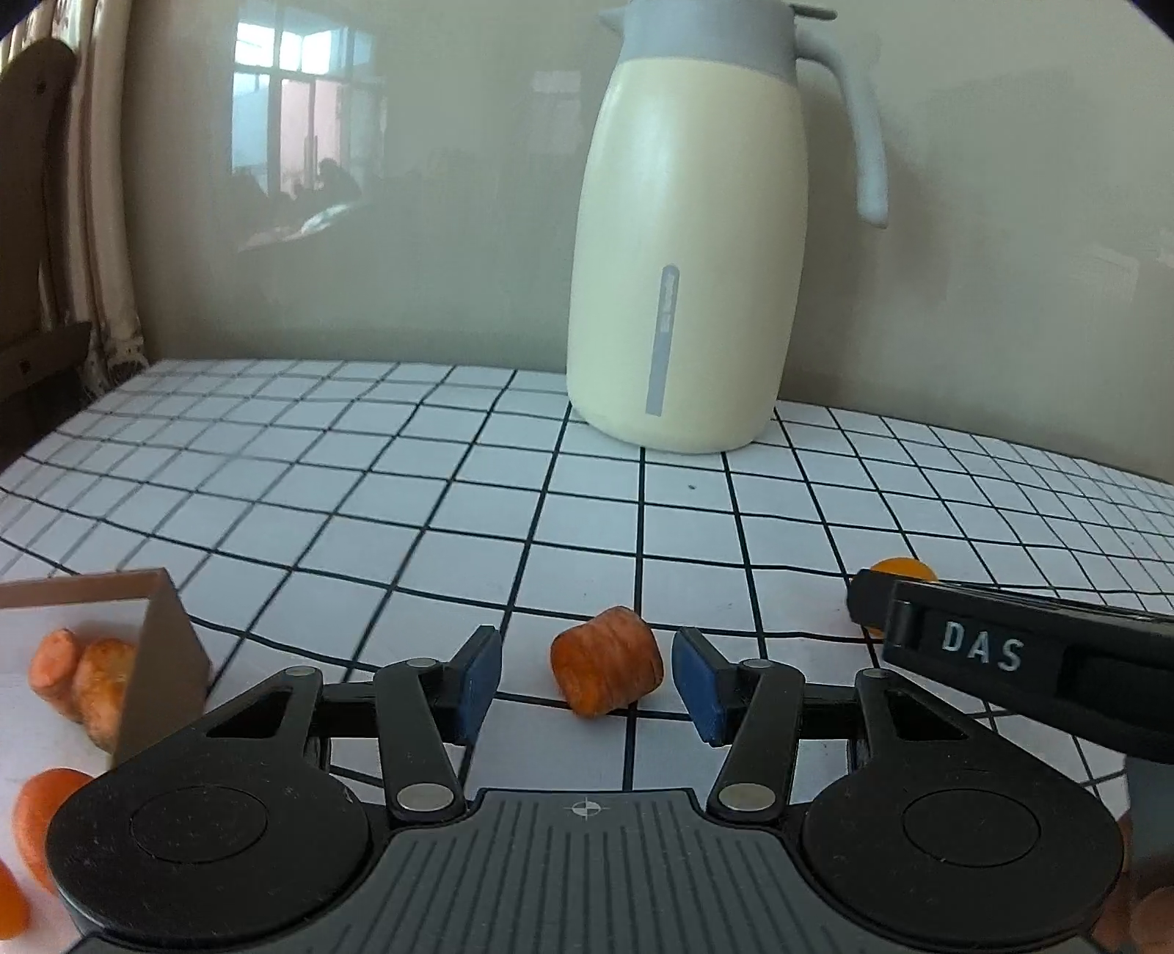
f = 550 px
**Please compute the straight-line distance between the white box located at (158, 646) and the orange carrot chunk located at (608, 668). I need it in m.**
Approx. 0.130 metres

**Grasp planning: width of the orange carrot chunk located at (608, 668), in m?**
Approx. 0.033 metres

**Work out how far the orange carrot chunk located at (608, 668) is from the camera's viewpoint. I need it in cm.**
Approx. 14.9 centimetres

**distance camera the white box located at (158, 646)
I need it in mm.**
Approx. 115 millimetres

